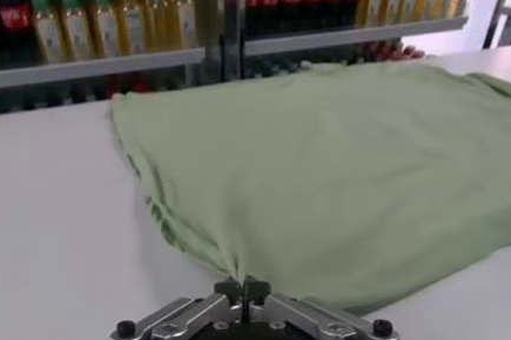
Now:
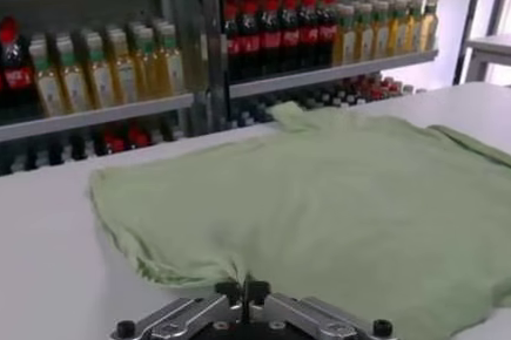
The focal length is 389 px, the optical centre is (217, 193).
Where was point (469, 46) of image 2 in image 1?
[503, 13]
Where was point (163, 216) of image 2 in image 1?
[178, 163]
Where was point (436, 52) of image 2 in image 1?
[465, 19]
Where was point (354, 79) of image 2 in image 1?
[374, 45]
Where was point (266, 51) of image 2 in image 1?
[285, 5]
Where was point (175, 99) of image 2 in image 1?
[185, 53]
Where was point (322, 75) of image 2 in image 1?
[343, 37]
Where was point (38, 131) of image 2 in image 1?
[35, 80]
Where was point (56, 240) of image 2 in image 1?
[52, 185]
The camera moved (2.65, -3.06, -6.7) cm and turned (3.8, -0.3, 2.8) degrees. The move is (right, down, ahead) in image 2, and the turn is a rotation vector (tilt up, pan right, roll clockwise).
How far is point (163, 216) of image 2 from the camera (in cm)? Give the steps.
Same point in image 1: (178, 163)
Lens distortion: small
With the camera's turn undone = (178, 163) rotated by (-3.8, 0.3, -2.8) degrees = (179, 191)
Parallax in y = 191 - 216 = -25 px
Pixels from centre = 191 - 193 = -2 px
Depth = (focal length × move down - pixels from centre × move ahead) / parallax = (389 × (-3.06) - (-2) × (-6.7)) / (-25) = (-1190.34 - 13.4) / (-25) = -1203.74 / (-25) = 48.1 cm
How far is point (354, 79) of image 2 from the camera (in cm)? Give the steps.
Same point in image 1: (374, 45)
Lens distortion: small
With the camera's turn undone = (374, 45) rotated by (-3.8, 0.3, -2.8) degrees = (366, 66)
Parallax in y = 66 - 79 = -13 px
Pixels from centre = 66 - 193 = -127 px
Depth = (focal length × move down - pixels from centre × move ahead) / parallax = (389 × (-3.06) - (-127) × (-6.7)) / (-13) = (-1190.34 - 850.9) / (-13) = -2041.24 / (-13) = 157.0 cm
